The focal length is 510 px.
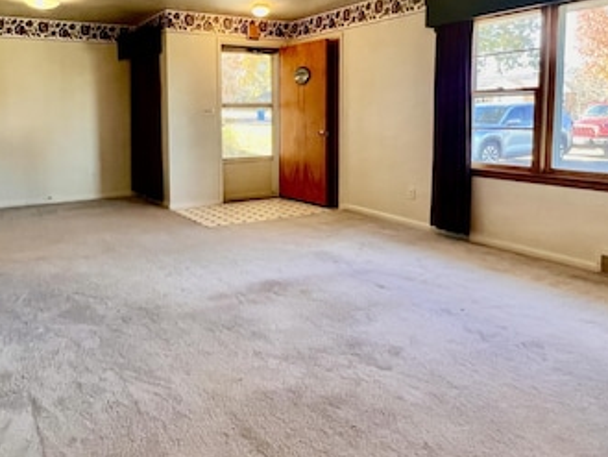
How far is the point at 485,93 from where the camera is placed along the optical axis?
4.50m

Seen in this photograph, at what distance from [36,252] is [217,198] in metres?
2.60

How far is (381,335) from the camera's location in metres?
2.83

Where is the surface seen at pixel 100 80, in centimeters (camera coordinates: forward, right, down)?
(635, -272, -198)

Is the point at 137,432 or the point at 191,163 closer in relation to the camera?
the point at 137,432

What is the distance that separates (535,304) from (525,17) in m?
2.33

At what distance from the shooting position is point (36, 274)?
3.54m

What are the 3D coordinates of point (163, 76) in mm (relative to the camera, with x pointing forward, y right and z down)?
(5741, -1686, -1814)

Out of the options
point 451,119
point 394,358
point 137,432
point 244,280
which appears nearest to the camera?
point 137,432

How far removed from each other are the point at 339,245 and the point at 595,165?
2.02 metres

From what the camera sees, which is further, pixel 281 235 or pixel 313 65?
pixel 313 65

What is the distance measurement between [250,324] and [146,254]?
1.60m

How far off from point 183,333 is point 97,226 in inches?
108

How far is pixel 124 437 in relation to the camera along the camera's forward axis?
191cm

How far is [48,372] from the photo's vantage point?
7.58 feet

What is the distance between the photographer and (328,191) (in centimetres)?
616

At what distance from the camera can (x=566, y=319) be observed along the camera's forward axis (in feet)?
10.2

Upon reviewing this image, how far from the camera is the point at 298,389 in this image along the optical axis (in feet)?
7.48

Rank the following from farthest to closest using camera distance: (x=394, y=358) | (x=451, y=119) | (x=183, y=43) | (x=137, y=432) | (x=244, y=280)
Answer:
(x=183, y=43)
(x=451, y=119)
(x=244, y=280)
(x=394, y=358)
(x=137, y=432)

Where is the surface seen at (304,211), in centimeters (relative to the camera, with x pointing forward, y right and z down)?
(594, -3, -23)

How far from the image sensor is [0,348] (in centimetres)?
250

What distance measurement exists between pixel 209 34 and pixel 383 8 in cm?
209
